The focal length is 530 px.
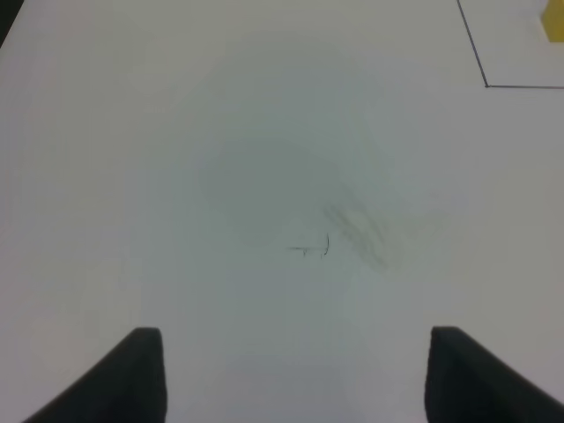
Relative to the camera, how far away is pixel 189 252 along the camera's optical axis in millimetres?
406

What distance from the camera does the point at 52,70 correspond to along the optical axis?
52.2cm

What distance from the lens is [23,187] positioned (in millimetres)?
441

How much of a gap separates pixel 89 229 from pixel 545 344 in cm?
33.9

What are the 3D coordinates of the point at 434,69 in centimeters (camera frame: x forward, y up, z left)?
(52.0, 13.4, -14.8)

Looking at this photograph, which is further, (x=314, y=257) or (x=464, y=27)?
(x=464, y=27)

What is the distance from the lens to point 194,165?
17.88 inches

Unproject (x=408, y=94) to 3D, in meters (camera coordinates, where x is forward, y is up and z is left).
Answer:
(0.501, 0.106, -0.118)

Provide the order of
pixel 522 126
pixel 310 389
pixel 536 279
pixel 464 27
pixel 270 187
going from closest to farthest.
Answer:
pixel 310 389 < pixel 536 279 < pixel 270 187 < pixel 522 126 < pixel 464 27

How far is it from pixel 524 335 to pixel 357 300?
0.114 meters

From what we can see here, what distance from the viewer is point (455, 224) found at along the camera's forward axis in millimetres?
420

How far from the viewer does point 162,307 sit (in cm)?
38.0

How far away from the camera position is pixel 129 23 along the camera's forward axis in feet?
1.843

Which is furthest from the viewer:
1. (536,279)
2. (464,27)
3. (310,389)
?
(464,27)

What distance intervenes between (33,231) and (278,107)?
0.759ft

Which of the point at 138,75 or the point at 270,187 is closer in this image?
the point at 270,187

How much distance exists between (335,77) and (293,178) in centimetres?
12.8

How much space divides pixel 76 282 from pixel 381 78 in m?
0.325

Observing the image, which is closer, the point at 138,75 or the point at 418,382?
the point at 418,382

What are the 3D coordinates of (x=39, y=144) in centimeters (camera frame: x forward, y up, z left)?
(46.8, 5.6, 20.9)

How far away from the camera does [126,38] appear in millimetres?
548

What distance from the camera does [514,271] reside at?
0.397 meters

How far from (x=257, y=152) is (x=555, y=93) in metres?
0.283
